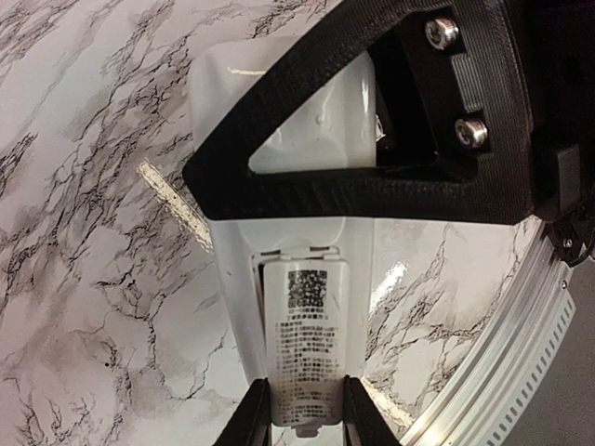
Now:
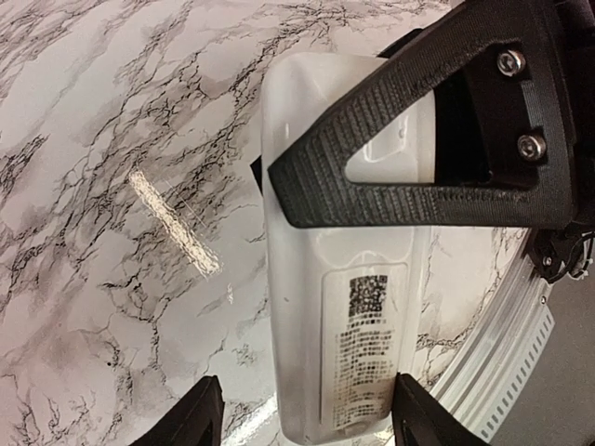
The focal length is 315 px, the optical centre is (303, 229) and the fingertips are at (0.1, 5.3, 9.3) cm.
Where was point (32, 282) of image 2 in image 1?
[27, 284]
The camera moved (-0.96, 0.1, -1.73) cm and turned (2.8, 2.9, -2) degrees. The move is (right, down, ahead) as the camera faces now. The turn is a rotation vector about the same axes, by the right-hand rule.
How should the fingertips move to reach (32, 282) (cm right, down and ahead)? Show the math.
In image 1: (27, 284)
Lens distortion: too large to triangulate
Estimated depth ≈ 17.2 cm
Right of the camera ≈ -20.3 cm
Down from the camera ≈ 4.0 cm
Offset = (right, down, depth) - fingertips = (-20.3, 4.0, 17.2) - (0.1, 5.3, 9.3) = (-20.4, -1.3, 7.9) cm
Between the fingers? no
